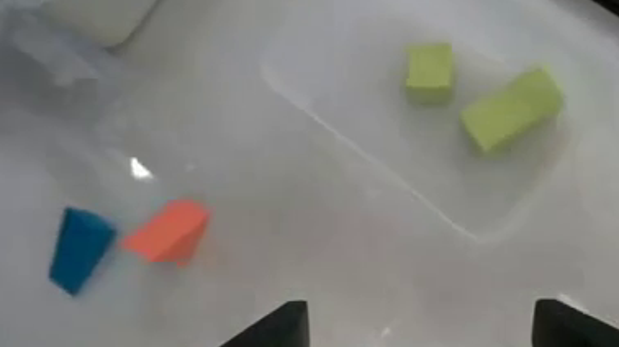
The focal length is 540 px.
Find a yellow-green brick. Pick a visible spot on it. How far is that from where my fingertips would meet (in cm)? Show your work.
Where the fingertips would meet: at (434, 331), depth: about 10.9 cm
Yellow-green brick: at (431, 72), depth: about 34.4 cm
Ahead = object depth - fingertip depth = 34.4 - 10.9 = 23.5 cm
Right of the fingertips: about 2.1 cm
Down from the fingertips: about -12.7 cm
Distance = sqrt(ahead^2 + right^2 + down^2) = sqrt(23.5^2 + 2.1^2 + (-12.7)^2) = 26.8 cm
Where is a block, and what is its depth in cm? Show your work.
Location: (85, 231)
Opposite edges: (57, 239), (98, 263)
Apparent size = sqrt((98 - 57)^2 + (263 - 239)^2) = 48 px
Actual size: about 3.3 cm
Distance = focal length * actual size / apparent size = 540 * 3.3 / 48 = 37.1 cm
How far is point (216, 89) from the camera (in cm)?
40.4
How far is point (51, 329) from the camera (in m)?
0.407
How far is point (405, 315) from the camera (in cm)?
36.3
